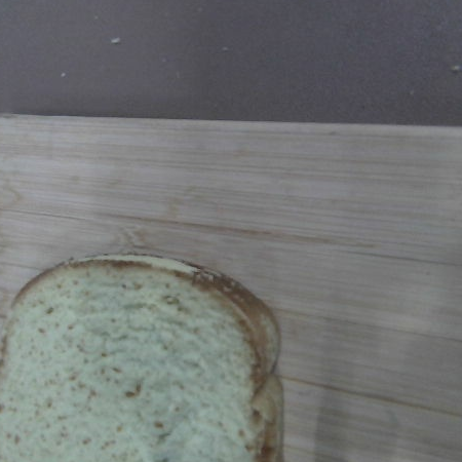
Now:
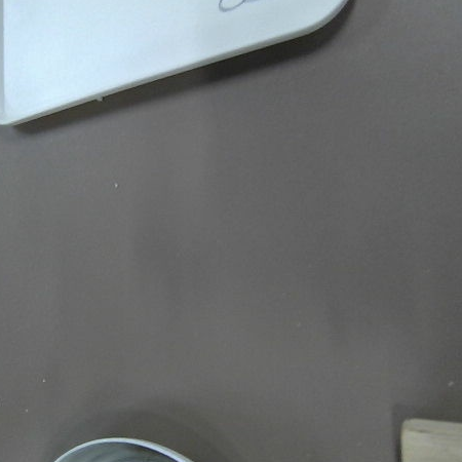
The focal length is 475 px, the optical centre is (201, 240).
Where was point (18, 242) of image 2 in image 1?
out of view
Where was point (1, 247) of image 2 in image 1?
out of view
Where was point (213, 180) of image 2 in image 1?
out of view
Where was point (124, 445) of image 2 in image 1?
out of view
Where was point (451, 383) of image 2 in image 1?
[58, 75]
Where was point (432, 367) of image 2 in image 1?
[45, 57]
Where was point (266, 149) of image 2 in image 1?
out of view
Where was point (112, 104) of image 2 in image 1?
out of view
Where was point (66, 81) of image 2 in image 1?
out of view
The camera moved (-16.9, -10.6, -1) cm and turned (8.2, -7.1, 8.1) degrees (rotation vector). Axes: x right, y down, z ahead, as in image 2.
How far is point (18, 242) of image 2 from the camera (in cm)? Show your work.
In image 1: out of view, so can't triangulate
Estimated depth ≈ 38.2 cm
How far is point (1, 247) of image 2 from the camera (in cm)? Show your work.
In image 1: out of view, so can't triangulate
Estimated depth ≈ 39.1 cm
